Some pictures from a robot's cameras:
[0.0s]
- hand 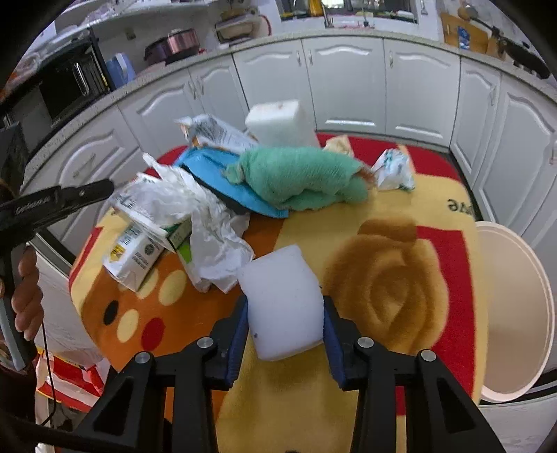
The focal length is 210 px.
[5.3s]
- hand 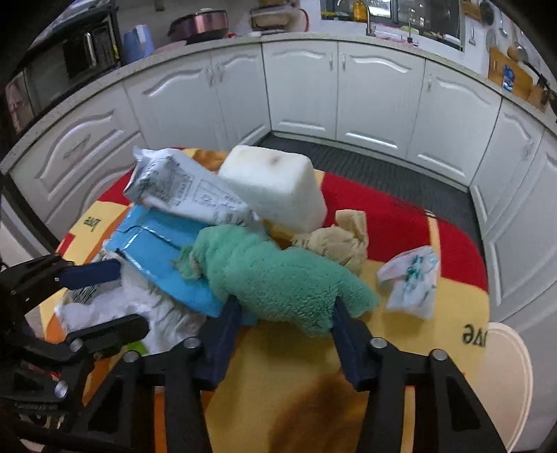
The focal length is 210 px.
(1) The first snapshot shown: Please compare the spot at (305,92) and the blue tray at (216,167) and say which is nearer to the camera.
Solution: That would be the blue tray at (216,167).
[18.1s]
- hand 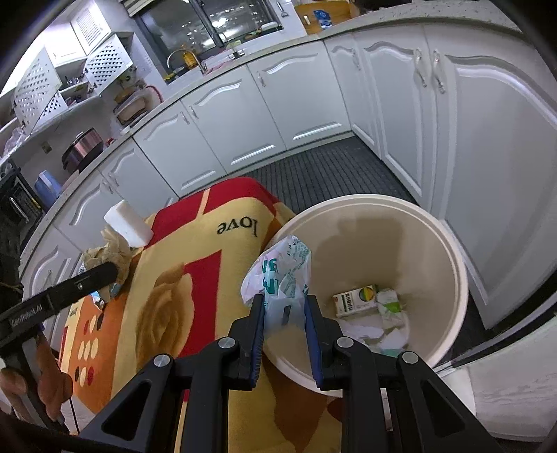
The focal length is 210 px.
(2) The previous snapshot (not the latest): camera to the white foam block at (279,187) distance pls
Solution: I'd estimate 0.112m.
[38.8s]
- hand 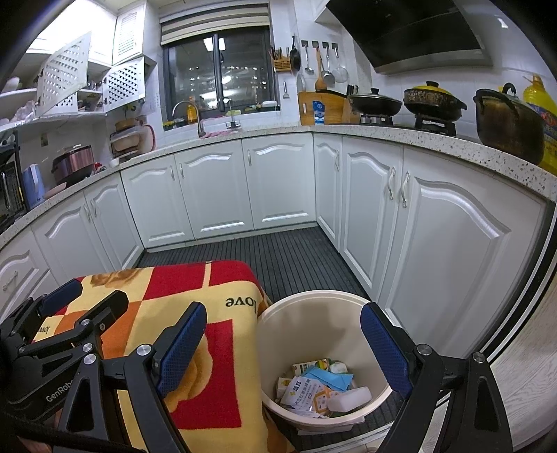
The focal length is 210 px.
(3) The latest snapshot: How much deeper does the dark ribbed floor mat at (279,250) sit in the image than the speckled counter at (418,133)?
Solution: Roughly 1.002m.
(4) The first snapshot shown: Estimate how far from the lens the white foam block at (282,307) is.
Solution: 0.104m, roughly.
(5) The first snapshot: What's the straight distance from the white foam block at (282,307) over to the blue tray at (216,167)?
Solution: That's roughly 0.146m.
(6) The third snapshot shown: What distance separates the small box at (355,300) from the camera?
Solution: It's roughly 0.429m from the lens.
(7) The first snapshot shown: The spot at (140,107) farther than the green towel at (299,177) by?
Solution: About 0.399m further away.
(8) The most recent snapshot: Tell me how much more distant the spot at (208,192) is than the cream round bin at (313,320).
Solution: The spot at (208,192) sits 0.929m further back.
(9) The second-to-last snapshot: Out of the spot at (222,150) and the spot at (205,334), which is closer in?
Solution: The spot at (205,334) is nearer.
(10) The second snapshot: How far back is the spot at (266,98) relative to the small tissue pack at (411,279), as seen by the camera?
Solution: It's 1.018m deeper.
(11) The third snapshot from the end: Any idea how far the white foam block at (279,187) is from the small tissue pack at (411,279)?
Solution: approx 0.104m
